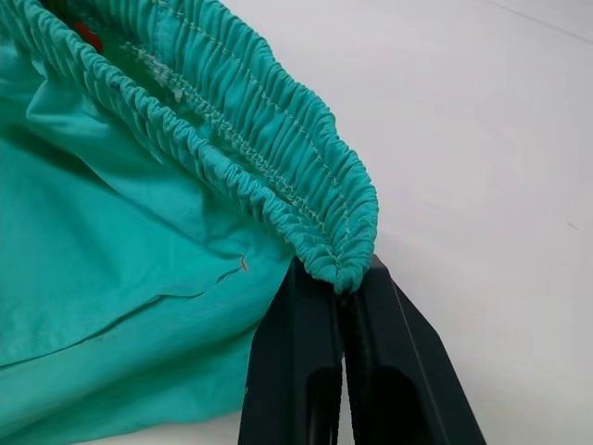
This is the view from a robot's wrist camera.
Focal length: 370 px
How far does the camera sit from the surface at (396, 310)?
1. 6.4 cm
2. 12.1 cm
1
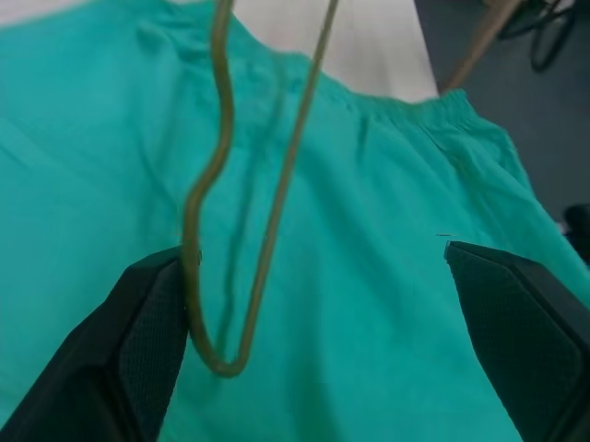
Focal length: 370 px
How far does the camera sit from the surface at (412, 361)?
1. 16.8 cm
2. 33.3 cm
1
